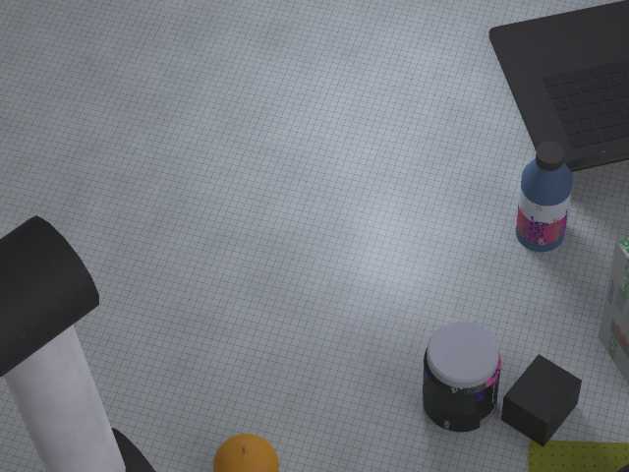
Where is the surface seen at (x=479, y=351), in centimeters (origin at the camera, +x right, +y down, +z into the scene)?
(16.3, 11.4, 162.3)

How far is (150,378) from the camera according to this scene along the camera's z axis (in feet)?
5.701

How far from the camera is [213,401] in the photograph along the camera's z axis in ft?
5.637

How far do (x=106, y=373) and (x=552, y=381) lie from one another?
18.48 inches

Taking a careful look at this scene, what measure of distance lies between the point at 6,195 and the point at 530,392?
0.651 m

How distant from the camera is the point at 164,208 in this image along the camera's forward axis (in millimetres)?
1868

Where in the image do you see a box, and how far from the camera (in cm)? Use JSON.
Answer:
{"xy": [541, 400], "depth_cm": 164.7}

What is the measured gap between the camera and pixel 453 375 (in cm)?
160.9

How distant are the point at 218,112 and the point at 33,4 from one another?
302 millimetres

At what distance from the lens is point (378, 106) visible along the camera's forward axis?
6.386 feet

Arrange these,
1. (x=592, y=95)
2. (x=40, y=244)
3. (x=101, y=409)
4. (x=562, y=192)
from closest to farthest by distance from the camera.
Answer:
(x=40, y=244) < (x=101, y=409) < (x=562, y=192) < (x=592, y=95)

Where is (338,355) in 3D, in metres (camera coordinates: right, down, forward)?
(0.026, 0.127, 1.746)

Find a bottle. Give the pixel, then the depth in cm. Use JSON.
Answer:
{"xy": [543, 199], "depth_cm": 173.8}

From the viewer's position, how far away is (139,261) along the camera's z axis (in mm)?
1827

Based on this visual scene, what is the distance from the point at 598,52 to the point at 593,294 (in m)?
0.342

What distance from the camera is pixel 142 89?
1.975m

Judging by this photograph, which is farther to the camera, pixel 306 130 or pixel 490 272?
pixel 306 130

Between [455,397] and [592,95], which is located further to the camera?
[592,95]

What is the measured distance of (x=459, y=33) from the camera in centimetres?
201.0
